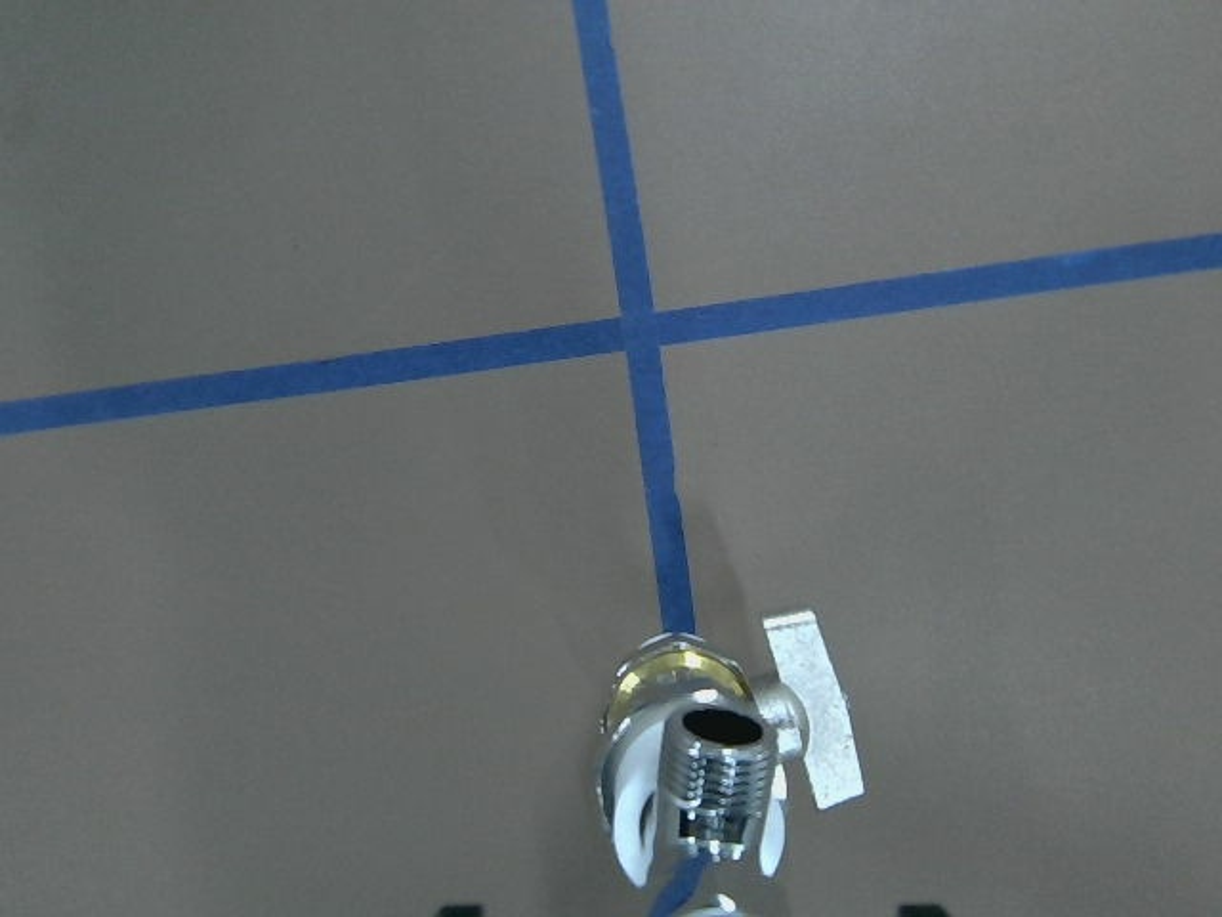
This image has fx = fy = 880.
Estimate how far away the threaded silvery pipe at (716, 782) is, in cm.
17.1
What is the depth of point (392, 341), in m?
0.27
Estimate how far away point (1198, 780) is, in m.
0.26
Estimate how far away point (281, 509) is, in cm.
26.9
